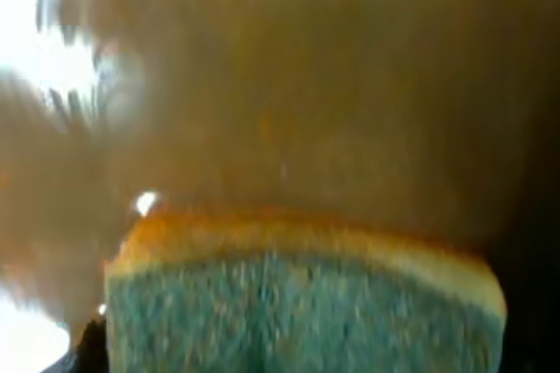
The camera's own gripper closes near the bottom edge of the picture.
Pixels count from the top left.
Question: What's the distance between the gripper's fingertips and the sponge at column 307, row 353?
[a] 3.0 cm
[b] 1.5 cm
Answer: [b] 1.5 cm

